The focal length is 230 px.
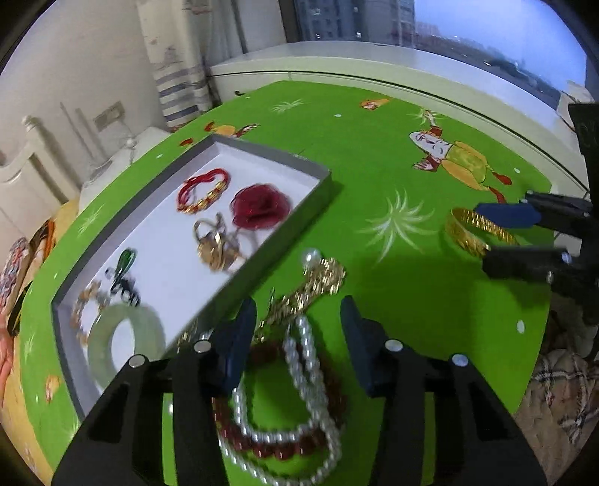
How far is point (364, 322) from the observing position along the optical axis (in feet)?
0.30

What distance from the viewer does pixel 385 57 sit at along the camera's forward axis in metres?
0.33

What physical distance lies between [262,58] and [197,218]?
1.687ft

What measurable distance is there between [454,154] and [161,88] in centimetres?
105.4

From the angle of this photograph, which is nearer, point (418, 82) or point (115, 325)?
point (115, 325)

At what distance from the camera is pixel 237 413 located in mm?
106

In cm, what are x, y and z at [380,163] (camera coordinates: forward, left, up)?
(21.6, -8.3, 8.4)

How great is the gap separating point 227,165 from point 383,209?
0.18m

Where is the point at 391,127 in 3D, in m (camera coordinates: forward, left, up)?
(0.259, -0.121, 0.157)

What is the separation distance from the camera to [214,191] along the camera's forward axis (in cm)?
21.1

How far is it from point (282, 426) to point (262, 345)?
2.14 inches

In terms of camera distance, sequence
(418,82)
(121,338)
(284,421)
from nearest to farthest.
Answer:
1. (284,421)
2. (121,338)
3. (418,82)

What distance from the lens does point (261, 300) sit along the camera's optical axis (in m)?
0.15

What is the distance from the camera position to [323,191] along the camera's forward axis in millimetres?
174

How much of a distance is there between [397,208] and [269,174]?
4.96 inches

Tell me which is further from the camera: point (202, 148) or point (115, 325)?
point (202, 148)

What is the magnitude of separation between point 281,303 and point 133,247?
0.17 meters

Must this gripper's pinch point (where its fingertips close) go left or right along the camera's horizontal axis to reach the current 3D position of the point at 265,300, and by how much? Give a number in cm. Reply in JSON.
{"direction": "left", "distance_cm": 2.2}

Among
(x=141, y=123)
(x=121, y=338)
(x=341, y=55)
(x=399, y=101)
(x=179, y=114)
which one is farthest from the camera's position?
(x=141, y=123)

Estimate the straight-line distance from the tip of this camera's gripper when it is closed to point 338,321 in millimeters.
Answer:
29

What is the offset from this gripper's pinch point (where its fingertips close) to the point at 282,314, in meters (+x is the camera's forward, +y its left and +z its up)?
(0.013, 0.011, -0.009)

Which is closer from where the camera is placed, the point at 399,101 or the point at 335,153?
the point at 335,153

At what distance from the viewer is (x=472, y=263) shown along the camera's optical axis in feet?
0.47

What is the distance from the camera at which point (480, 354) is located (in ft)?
0.34

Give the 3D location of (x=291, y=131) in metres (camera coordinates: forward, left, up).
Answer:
(0.276, 0.010, 0.150)

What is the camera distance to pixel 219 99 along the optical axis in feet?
2.32

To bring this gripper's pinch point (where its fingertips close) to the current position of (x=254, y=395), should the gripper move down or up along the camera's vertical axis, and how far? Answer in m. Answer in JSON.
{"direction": "down", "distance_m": 0.056}
